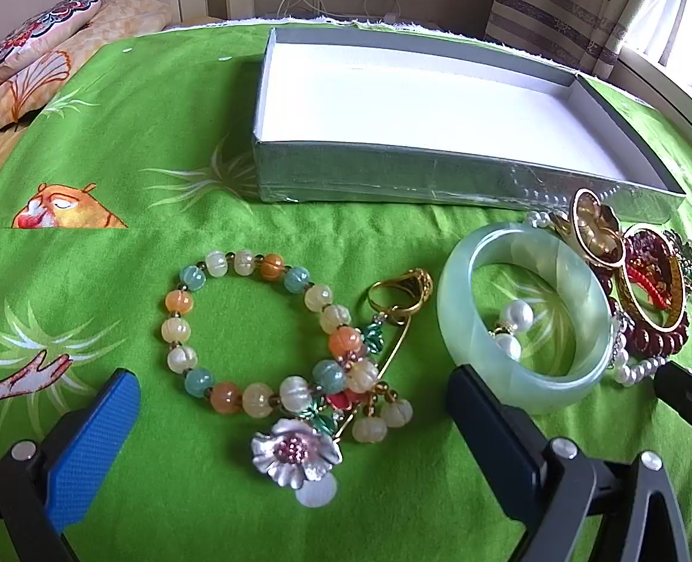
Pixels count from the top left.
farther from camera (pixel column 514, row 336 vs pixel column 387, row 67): Pixel column 387, row 67
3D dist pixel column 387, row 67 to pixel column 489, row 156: 16 centimeters
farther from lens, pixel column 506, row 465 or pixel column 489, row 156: Pixel column 489, row 156
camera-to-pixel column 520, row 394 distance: 11 centimeters
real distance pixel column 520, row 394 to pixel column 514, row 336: 3 centimeters
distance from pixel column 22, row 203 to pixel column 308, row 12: 90 centimeters
